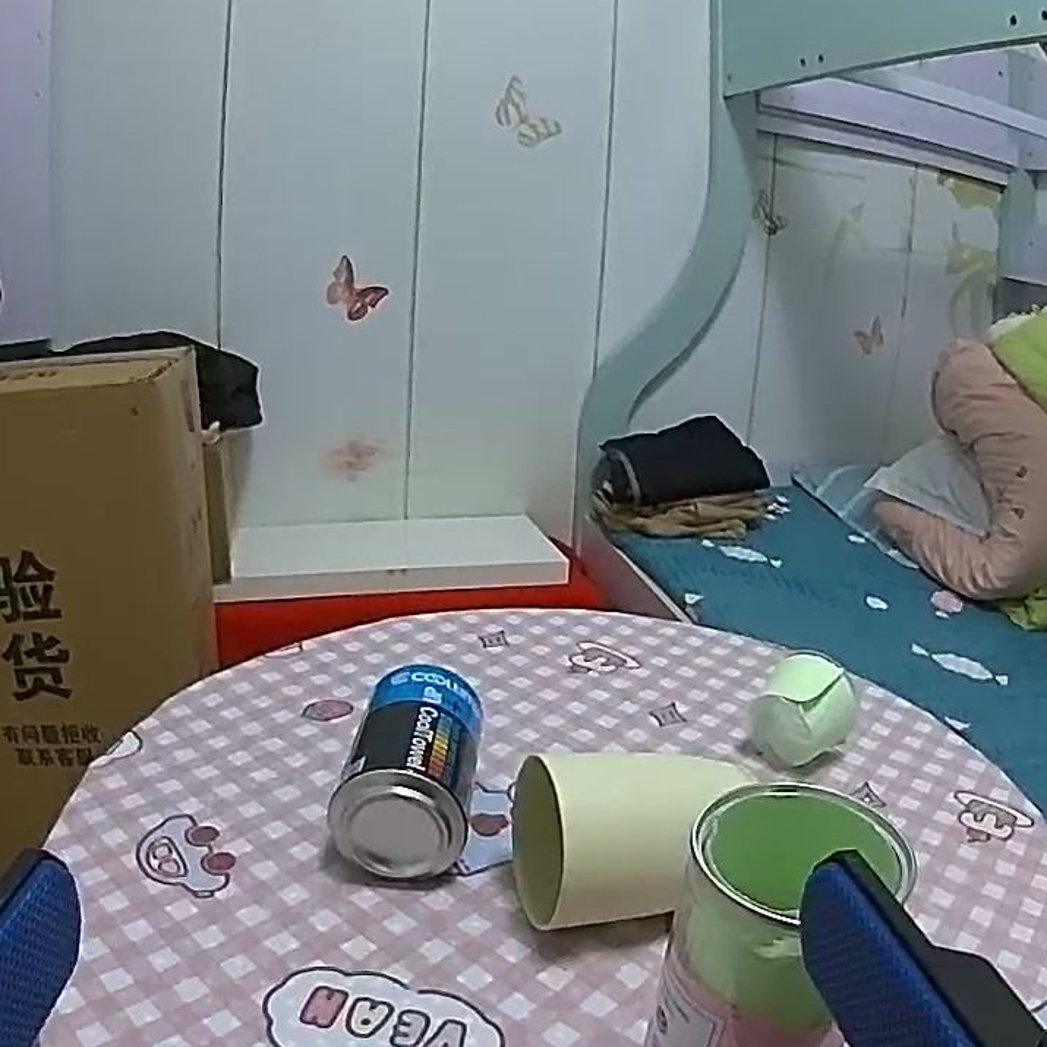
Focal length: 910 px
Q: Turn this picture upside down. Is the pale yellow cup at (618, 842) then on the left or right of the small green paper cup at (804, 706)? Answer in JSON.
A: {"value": "right"}
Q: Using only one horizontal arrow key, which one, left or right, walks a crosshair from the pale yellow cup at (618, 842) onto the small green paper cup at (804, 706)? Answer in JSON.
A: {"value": "right"}
